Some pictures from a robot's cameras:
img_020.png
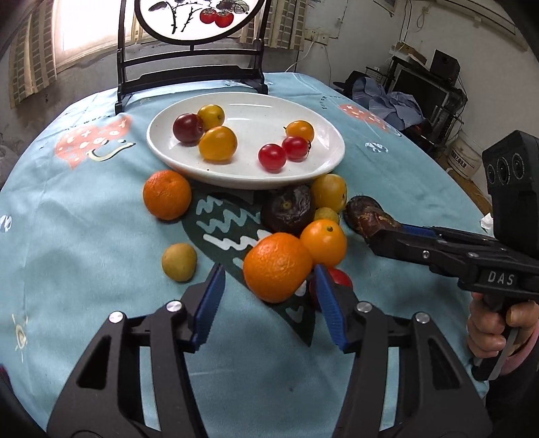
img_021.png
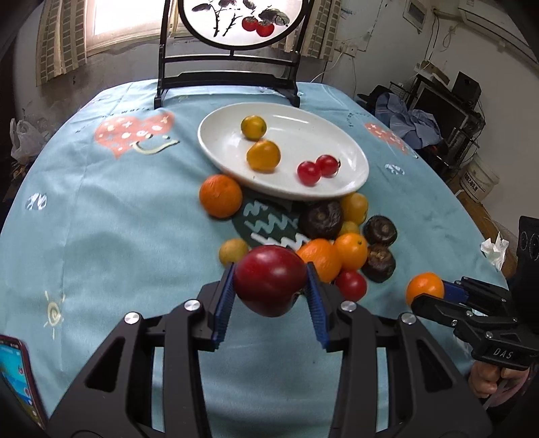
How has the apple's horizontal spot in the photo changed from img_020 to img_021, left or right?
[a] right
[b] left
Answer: [a]
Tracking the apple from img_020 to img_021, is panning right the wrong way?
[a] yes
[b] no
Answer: [b]
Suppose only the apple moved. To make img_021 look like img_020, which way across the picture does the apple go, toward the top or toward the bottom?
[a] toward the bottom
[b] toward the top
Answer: [b]
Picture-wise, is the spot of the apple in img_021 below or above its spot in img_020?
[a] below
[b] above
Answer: [a]
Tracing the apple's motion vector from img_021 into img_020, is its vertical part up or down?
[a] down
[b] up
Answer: [b]
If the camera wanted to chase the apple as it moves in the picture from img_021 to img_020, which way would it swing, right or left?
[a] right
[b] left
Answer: [b]
